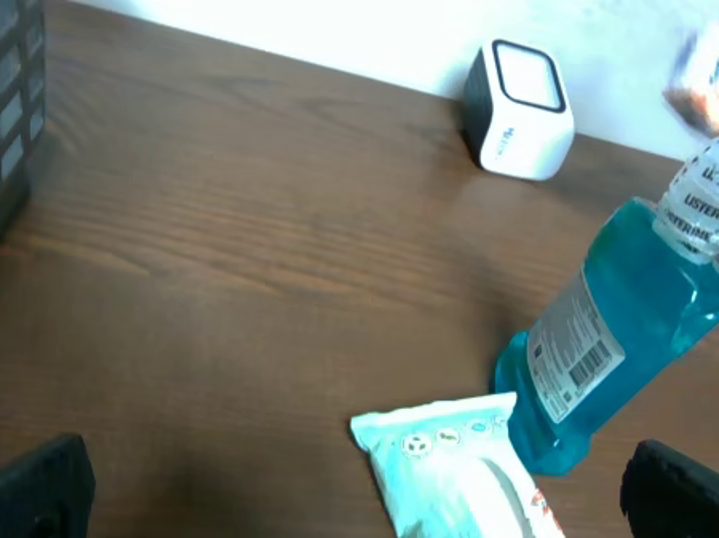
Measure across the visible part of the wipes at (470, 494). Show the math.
Physical size ≈ 6.2 cm
Edges: (393, 526), (527, 472)
Apparent size = √((527 − 393)² + (526 − 472)²) = 144 px
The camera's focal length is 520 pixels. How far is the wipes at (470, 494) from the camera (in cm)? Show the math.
Distance from the camera = focal length × physical size ÷ apparent size = 520 × 6.2 ÷ 144 = 22.4 cm
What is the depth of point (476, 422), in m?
0.244
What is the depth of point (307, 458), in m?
0.239
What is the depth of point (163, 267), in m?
0.293
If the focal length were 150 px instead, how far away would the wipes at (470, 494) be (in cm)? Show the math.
Distance from the camera = focal length × physical size ÷ apparent size = 150 × 6.2 ÷ 144 = 6.5 cm
